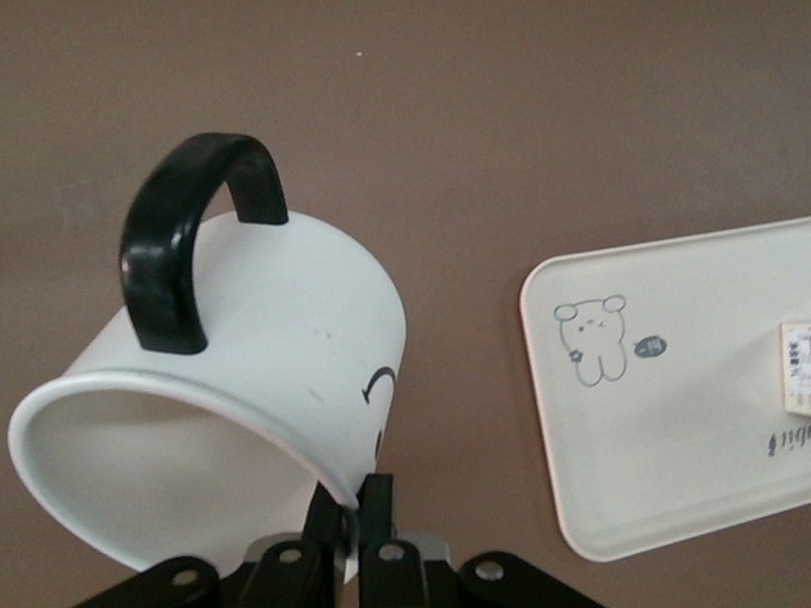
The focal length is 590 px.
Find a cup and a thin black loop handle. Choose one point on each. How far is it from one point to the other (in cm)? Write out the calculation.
Cup: pixel (234, 388), depth ~ 12.8 cm
Thin black loop handle: pixel (173, 197), depth ~ 12.2 cm
Difference across the image ~ 4.2 cm
Depth difference = 12.8 - 12.2 = 0.6 cm
Distance = sqrt(difference across the image**2 + depth difference**2) = sqrt(4.2**2 + 0.6**2) = 4.2 cm
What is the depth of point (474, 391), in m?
0.420
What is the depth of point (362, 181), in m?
0.419
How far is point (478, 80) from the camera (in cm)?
44.4
